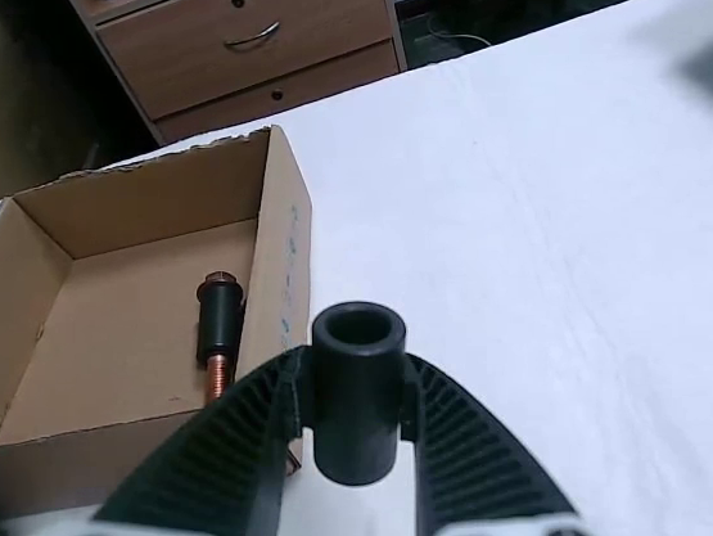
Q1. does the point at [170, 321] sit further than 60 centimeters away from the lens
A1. No.

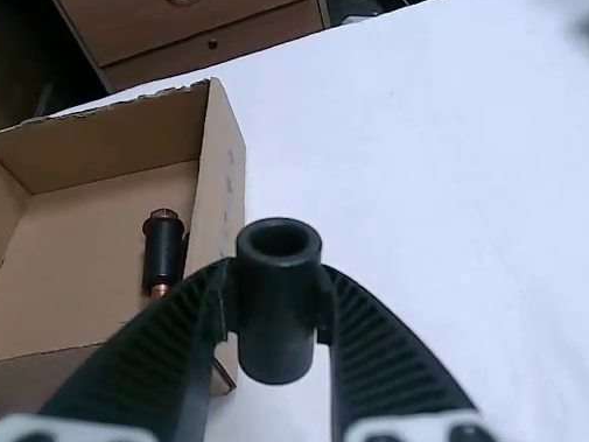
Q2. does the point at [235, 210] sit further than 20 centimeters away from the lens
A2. Yes.

